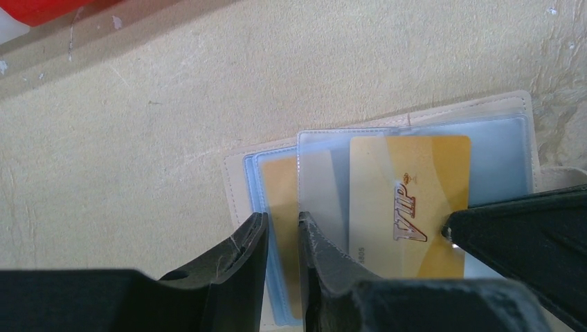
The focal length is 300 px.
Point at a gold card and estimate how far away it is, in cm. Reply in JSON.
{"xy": [408, 189], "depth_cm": 13.6}
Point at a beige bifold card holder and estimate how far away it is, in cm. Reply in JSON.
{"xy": [320, 173], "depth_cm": 14.7}
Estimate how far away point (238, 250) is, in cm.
9.2
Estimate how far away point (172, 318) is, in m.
0.043
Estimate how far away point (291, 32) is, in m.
0.154
